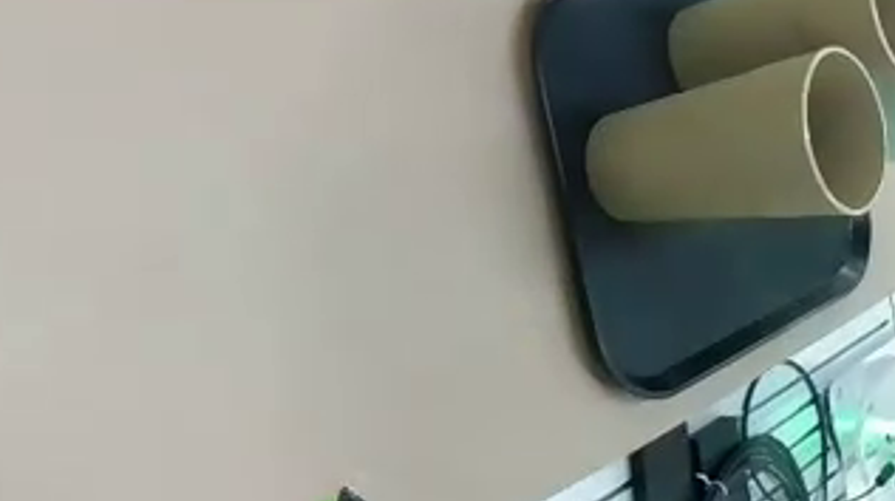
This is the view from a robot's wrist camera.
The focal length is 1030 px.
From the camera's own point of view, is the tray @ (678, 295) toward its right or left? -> Right.
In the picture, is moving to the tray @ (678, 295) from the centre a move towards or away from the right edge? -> Towards.
